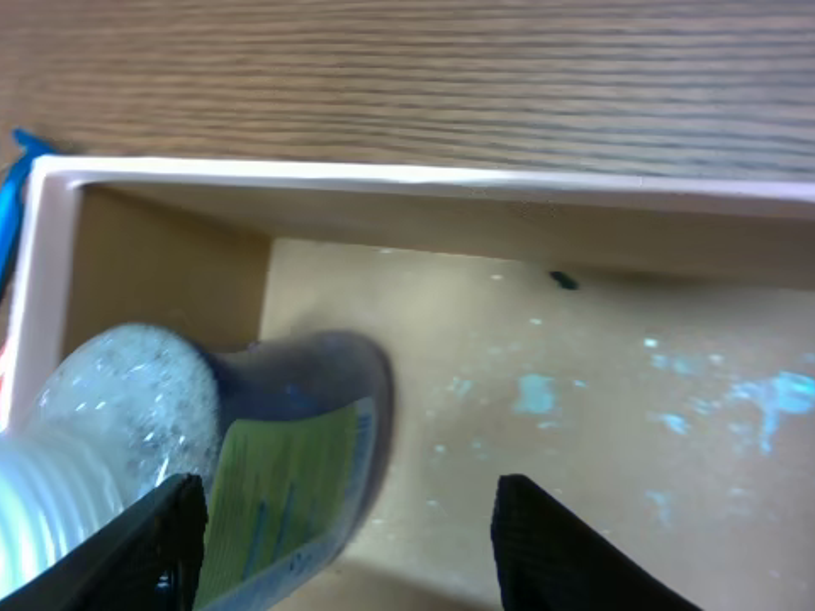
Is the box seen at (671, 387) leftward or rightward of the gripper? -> right
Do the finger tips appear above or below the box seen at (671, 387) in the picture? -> below
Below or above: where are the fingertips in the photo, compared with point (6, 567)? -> above
